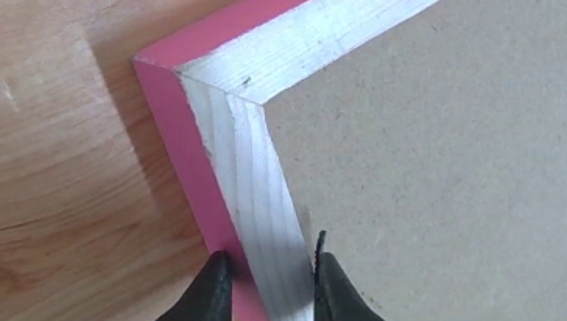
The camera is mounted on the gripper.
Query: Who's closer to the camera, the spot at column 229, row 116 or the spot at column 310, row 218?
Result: The spot at column 229, row 116
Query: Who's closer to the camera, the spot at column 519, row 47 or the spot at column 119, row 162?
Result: The spot at column 119, row 162
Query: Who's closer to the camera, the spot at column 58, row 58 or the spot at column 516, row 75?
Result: The spot at column 58, row 58
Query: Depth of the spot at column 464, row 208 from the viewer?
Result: About 190 mm
